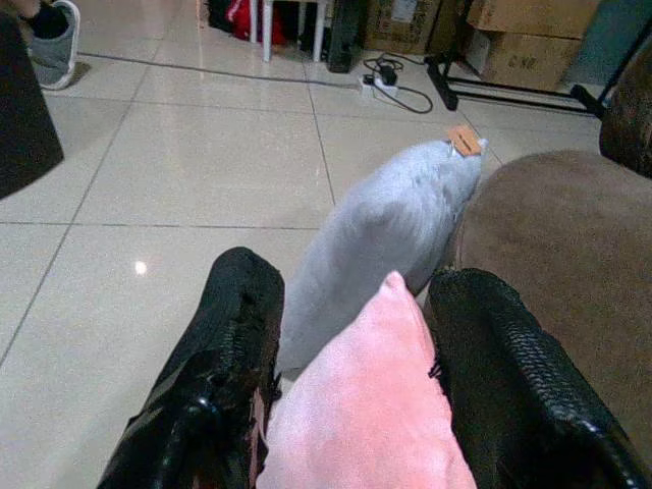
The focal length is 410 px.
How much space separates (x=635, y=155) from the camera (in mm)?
521

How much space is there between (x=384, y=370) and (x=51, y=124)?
1.06 m

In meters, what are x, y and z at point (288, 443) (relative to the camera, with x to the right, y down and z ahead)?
(-0.034, 0.172, 0.357)

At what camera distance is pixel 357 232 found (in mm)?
448

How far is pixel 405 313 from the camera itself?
1.218 feet

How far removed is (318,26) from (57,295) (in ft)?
4.53

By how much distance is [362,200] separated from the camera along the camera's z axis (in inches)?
17.60

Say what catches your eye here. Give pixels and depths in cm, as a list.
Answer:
- grey pillow (383,235): 43.4 cm
- pink pillow (362,406): 31.8 cm

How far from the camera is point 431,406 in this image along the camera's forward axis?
0.31 metres

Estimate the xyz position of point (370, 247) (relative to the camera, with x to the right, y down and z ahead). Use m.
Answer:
(0.045, 0.005, 0.446)

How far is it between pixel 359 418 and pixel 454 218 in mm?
271

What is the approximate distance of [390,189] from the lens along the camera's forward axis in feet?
1.45

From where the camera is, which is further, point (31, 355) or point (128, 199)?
point (128, 199)

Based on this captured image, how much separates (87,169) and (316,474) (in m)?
1.01

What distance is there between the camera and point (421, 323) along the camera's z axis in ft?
1.20

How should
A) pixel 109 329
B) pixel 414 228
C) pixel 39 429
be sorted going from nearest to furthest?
pixel 414 228, pixel 39 429, pixel 109 329

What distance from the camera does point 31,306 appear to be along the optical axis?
0.75 meters

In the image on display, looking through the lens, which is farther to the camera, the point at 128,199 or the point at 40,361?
the point at 128,199
